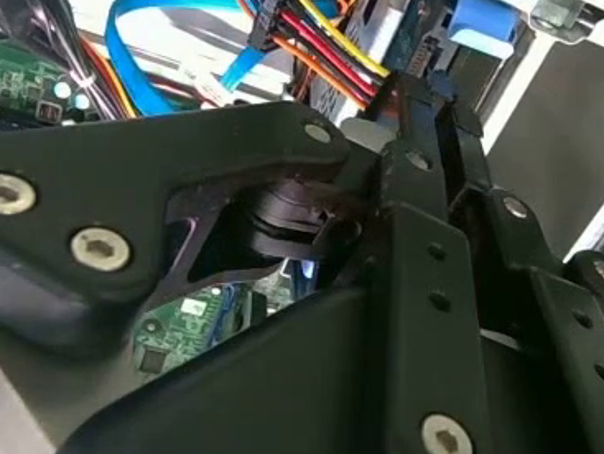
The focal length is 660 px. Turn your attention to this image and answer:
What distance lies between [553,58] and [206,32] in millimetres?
168

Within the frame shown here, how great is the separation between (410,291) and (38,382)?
4.1 cm

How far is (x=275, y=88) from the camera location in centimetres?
33.9

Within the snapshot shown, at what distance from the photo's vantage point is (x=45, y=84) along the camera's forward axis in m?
0.323

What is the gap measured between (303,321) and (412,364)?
0.016 meters

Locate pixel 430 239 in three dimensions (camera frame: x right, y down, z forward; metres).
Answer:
(0.018, 0.002, 0.092)

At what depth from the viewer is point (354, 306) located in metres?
0.086

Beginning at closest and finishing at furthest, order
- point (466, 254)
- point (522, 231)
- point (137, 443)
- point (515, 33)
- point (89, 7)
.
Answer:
point (137, 443) < point (466, 254) < point (522, 231) < point (515, 33) < point (89, 7)

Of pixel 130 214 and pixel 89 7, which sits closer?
pixel 130 214

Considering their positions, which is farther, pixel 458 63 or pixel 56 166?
pixel 458 63

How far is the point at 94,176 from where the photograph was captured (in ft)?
0.264

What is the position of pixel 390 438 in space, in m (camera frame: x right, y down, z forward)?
(0.008, 0.019, 0.062)

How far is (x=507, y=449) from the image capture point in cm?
7.4

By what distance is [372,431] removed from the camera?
66 mm

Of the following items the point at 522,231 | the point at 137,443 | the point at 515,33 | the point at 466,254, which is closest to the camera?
the point at 137,443

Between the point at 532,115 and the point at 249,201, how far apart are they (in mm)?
208

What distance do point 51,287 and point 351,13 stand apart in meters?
0.180

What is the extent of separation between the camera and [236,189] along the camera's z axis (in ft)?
0.320

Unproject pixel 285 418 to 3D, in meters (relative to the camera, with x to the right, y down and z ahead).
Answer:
(-0.001, 0.019, 0.069)

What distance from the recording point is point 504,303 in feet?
0.342

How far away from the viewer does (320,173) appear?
0.351ft

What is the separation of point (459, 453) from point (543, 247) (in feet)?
0.197

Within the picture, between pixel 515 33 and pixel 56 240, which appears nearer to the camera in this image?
pixel 56 240
